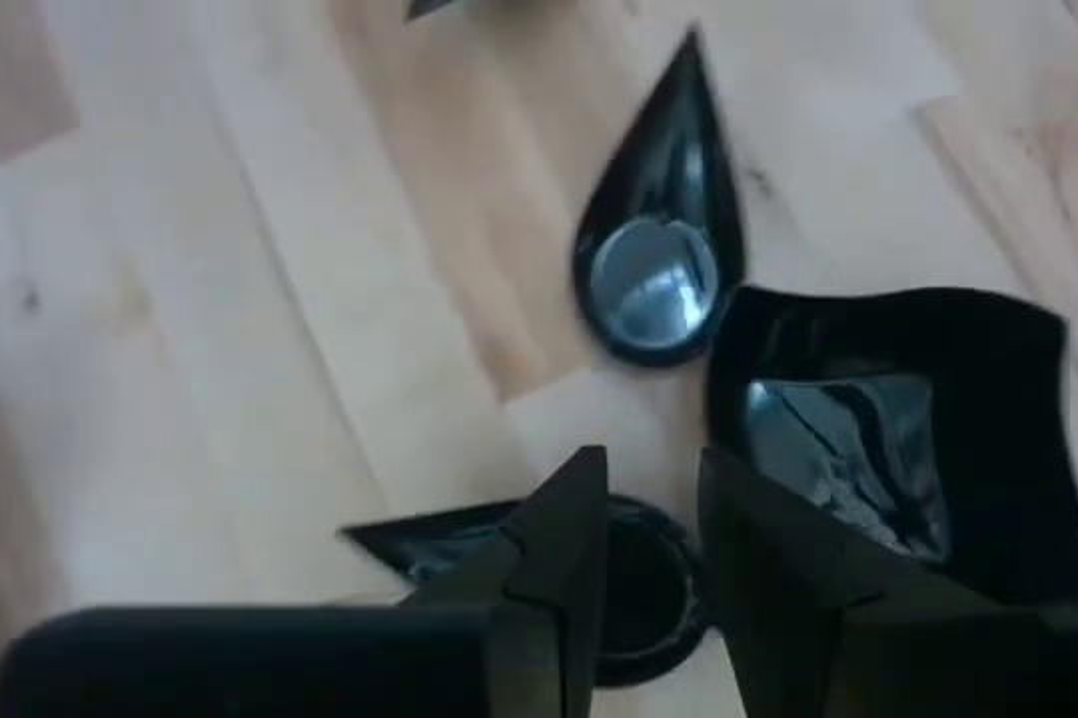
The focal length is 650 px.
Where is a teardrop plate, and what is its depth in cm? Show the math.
Location: (649, 238)
Edges: (608, 168), (742, 239)
Span in the image = sqrt((742 - 608)**2 + (239 - 168)**2) = 152 px
Actual span ~ 4.4 cm
Distance from the camera = focal length * actual span / span in the image = 650 * 4.4 / 152 = 18.8 cm
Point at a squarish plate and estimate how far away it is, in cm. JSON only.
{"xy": [891, 439], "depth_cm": 16.9}
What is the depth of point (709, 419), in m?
0.179
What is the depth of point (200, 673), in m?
0.036
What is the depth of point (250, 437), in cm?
19.3
